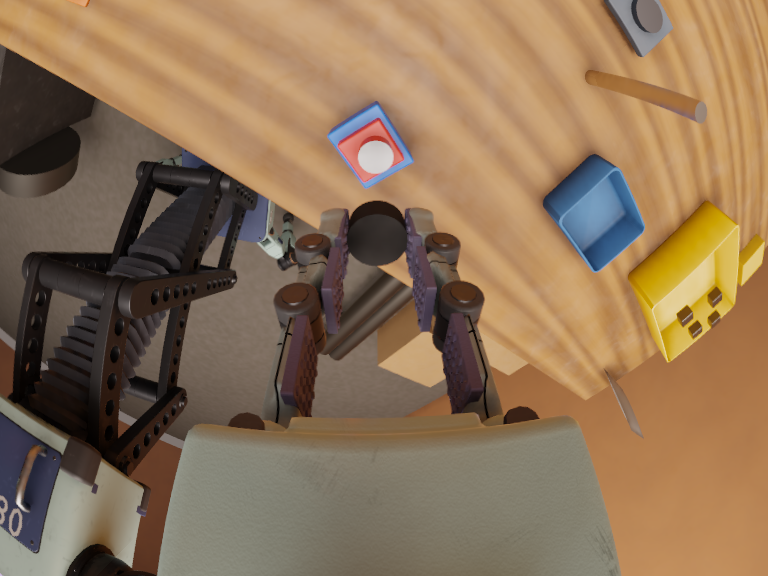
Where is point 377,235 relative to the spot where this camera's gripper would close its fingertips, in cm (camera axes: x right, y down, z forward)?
(0.0, -0.6, 0.0)

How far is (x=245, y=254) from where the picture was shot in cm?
135.6

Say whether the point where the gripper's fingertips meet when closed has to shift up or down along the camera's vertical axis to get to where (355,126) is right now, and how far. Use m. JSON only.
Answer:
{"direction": "up", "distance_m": 0.112}

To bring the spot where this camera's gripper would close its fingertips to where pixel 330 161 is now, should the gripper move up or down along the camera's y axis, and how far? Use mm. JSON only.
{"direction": "up", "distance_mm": 101}

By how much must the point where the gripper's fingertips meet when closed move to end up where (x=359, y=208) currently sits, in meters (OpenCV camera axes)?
(-0.009, -0.019, 0.004)

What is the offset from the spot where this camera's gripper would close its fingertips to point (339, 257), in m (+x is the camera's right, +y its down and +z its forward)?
(-0.014, 0.006, -0.022)

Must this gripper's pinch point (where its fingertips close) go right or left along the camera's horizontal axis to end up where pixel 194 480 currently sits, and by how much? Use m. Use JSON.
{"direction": "left", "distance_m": 0.029}

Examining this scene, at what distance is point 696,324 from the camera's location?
0.34 meters

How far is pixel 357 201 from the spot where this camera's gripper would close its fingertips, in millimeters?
179

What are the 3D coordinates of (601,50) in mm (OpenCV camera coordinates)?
(211, -231, 187)

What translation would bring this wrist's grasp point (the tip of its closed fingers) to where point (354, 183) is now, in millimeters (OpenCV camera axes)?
(-26, -83, 151)

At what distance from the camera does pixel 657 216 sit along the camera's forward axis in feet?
1.01

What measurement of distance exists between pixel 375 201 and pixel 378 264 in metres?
0.03

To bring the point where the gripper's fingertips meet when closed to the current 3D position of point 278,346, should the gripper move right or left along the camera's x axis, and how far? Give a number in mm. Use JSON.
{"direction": "left", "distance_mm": 29}

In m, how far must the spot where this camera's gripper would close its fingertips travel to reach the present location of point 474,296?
0.06

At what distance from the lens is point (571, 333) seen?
0.46 meters

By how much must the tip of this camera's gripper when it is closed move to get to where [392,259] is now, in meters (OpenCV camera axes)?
(0.007, 0.004, 0.009)

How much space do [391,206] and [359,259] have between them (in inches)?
1.15

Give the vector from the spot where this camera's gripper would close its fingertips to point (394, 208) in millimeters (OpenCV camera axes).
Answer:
(8, -19, 4)

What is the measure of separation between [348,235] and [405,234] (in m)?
0.03
